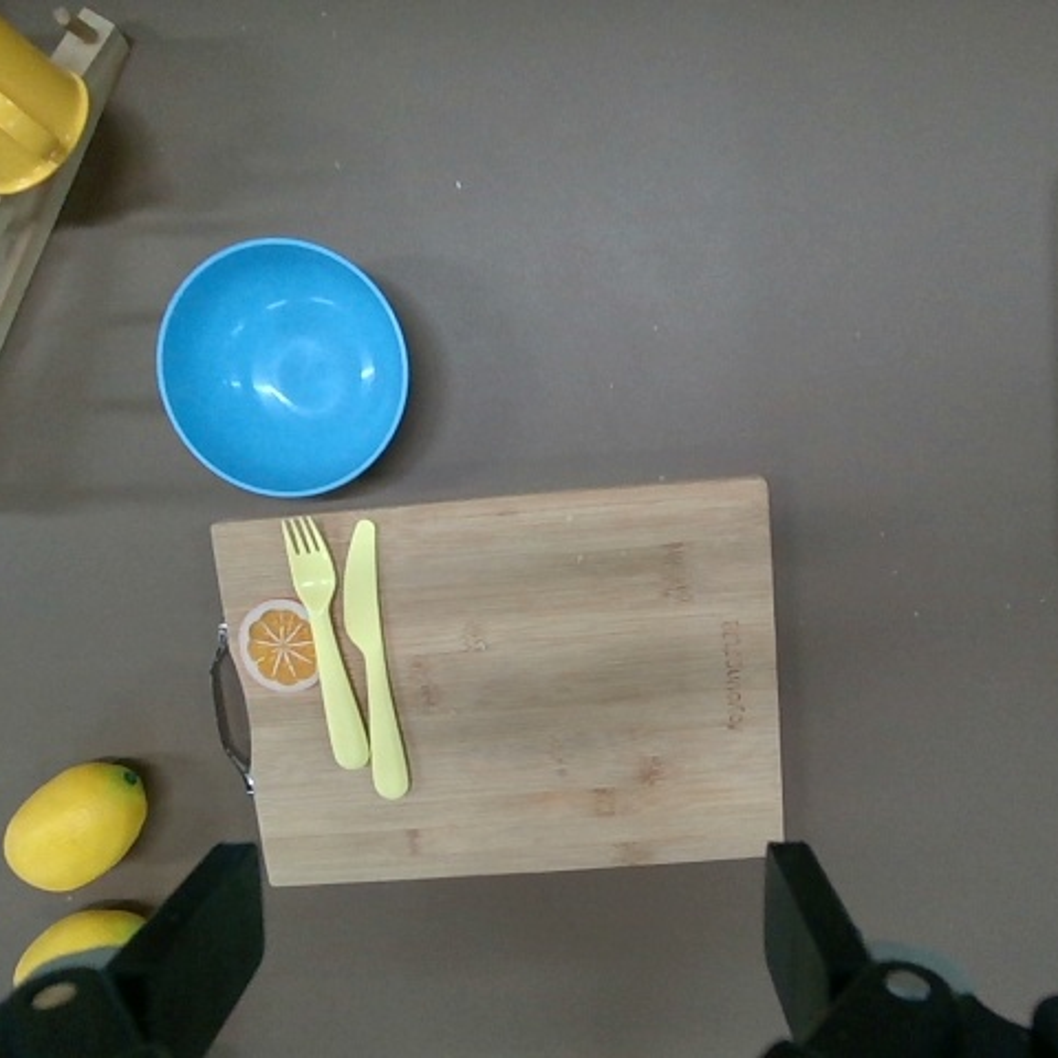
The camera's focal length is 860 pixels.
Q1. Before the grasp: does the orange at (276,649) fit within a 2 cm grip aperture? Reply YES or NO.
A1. NO

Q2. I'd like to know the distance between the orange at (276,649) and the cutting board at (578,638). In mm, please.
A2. 182 mm

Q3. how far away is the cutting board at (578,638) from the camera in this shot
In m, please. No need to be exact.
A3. 0.51 m

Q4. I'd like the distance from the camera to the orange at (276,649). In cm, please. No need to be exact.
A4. 51 cm

